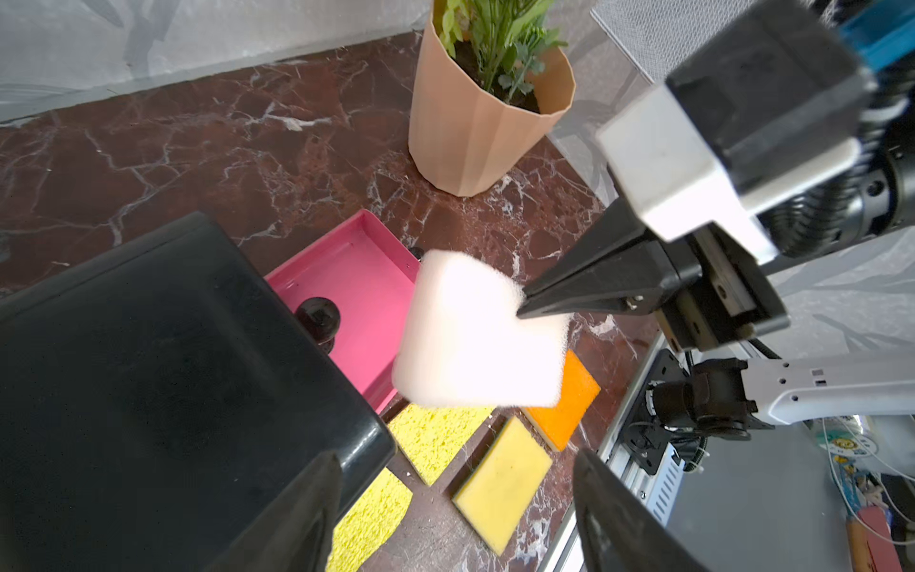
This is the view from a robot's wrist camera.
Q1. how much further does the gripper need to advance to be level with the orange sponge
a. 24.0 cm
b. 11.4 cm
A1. a

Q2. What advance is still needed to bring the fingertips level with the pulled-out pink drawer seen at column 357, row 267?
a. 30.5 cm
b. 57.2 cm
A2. a

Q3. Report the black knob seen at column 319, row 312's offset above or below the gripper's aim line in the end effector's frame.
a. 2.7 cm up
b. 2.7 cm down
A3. b

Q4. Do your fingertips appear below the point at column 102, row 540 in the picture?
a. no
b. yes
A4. a

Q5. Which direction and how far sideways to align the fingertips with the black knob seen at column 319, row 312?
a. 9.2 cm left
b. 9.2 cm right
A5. a

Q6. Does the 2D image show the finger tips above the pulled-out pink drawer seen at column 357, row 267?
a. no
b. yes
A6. a

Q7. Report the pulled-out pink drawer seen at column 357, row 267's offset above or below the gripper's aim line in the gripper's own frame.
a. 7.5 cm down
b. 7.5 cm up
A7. a

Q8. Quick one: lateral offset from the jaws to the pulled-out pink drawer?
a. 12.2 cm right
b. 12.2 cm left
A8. b

